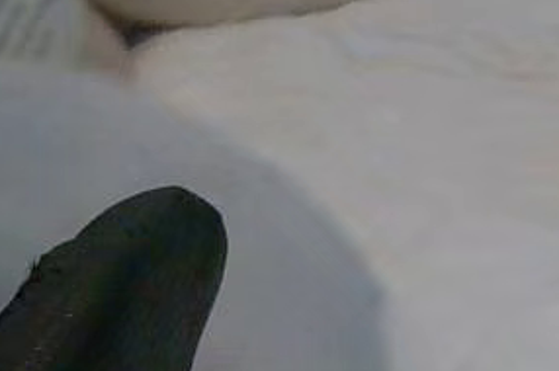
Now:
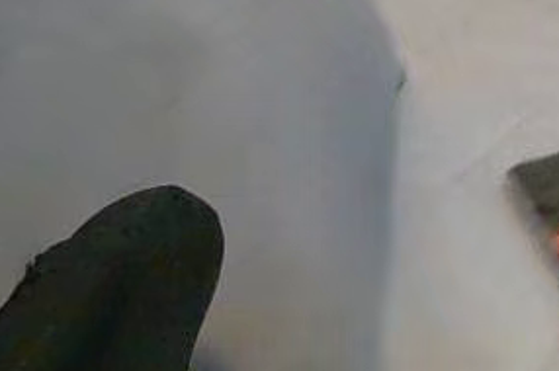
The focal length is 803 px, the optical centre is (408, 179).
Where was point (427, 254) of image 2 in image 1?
out of view
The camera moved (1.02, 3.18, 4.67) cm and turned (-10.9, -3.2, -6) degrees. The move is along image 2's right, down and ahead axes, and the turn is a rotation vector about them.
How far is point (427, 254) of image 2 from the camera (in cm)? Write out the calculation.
In image 1: out of view, so can't triangulate
Depth ≈ 36.3 cm
